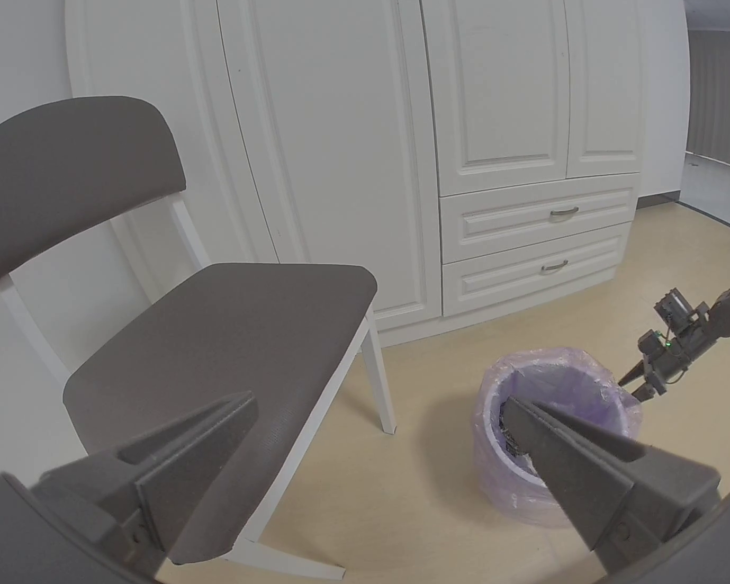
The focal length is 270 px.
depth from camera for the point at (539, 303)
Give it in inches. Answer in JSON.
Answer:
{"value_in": 33.9}
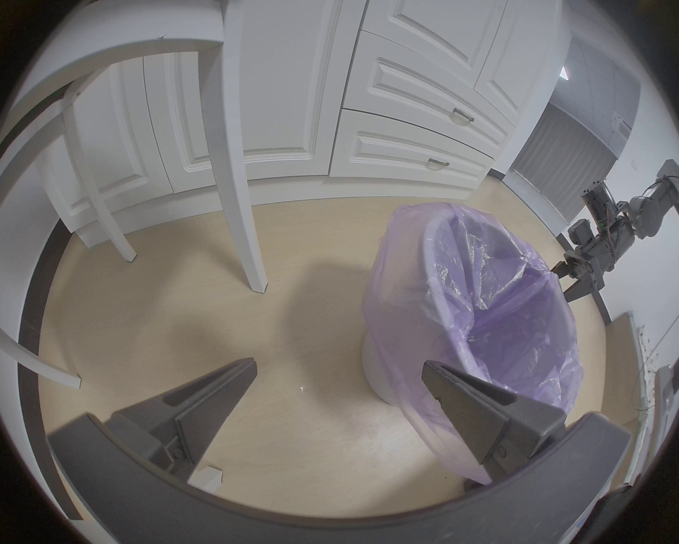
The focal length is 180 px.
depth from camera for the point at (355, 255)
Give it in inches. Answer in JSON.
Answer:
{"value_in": 17.0}
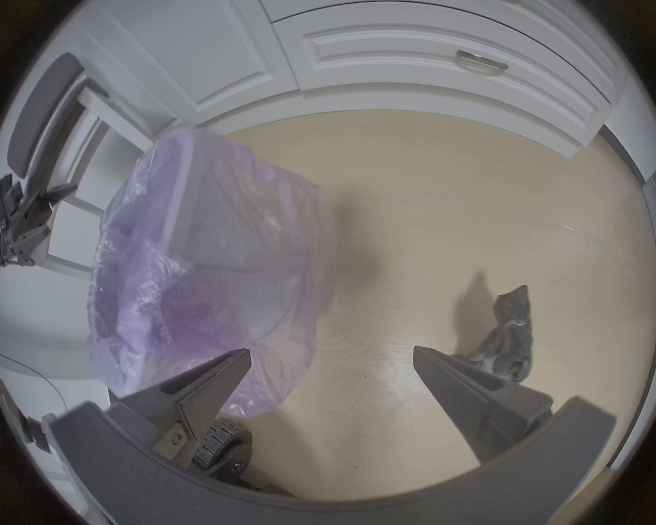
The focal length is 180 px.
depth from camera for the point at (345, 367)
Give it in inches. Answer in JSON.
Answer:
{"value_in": 9.8}
